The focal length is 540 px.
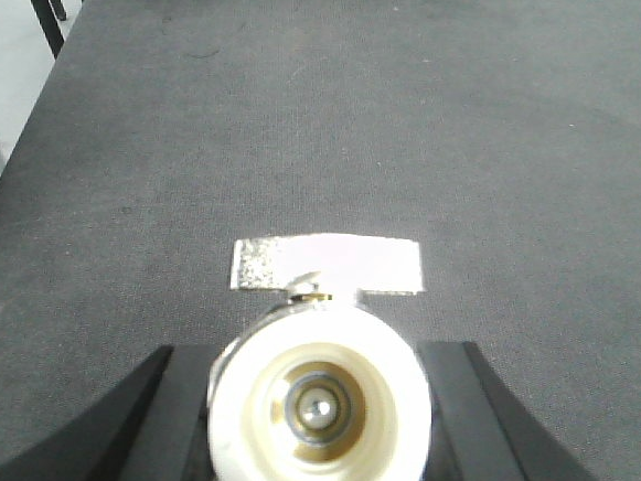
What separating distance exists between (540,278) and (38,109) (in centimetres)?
53.0

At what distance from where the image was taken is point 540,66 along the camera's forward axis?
0.630 m

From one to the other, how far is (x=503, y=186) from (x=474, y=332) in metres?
0.161

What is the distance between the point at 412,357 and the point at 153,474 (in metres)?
0.046

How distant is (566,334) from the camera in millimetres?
407

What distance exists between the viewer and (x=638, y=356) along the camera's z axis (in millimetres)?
396

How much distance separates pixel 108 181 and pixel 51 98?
0.166m

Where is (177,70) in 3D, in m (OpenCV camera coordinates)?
(-0.167, -0.198, 0.626)

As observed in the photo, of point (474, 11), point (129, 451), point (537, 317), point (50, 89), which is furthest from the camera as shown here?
point (474, 11)

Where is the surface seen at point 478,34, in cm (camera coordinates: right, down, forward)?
(19.4, -25.4, 67.1)

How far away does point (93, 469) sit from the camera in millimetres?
74

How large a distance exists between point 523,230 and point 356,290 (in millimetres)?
381

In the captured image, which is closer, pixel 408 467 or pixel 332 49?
pixel 408 467

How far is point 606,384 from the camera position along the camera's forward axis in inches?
15.06

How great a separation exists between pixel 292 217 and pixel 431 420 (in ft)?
1.283

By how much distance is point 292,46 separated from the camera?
0.655 meters

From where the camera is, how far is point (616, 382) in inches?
15.11

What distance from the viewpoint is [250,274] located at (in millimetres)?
131

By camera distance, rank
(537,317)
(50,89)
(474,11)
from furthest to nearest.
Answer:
(474,11) → (50,89) → (537,317)

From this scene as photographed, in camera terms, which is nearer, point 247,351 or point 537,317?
point 247,351

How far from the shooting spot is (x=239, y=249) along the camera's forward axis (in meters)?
0.135

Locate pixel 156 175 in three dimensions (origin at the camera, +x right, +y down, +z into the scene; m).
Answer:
(-0.157, -0.062, 0.515)
